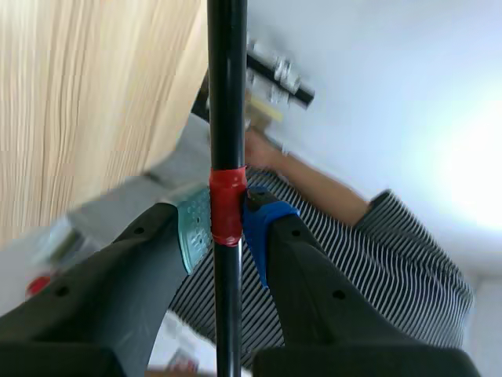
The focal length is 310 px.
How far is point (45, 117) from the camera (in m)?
0.24
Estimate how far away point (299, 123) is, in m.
2.14
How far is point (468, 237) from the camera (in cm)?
200.8
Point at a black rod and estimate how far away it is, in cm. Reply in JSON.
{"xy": [227, 93], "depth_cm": 10.3}
